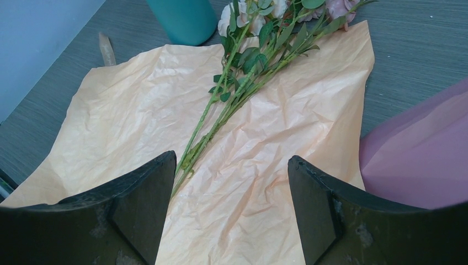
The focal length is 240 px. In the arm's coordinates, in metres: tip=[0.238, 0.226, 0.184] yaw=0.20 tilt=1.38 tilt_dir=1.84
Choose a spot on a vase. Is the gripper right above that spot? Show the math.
Vase: pixel (186, 16)
Where the gripper would land: (273, 207)
Error right in the picture ≈ -0.111 m
Error up in the picture ≈ 0.298 m
Picture right, in the arm's axes = (cos(yaw), sin(yaw)) = (cos(0.20), sin(0.20)) = (0.980, 0.199)
Picture up, in the arm's axes = (-sin(yaw), cos(yaw)) = (-0.199, 0.980)
Move = error right * picture right + error up * picture up = -0.111 * (0.980, 0.199) + 0.298 * (-0.199, 0.980) = (-0.168, 0.270) m
Target = tip + move = (0.238, 0.226) + (-0.168, 0.270) = (0.070, 0.496) m
Distance to move = sqrt((-0.168)^2 + 0.270^2) = 0.318 m
Lined up (within 0.02 m)? 0.318 >= 0.02, so no
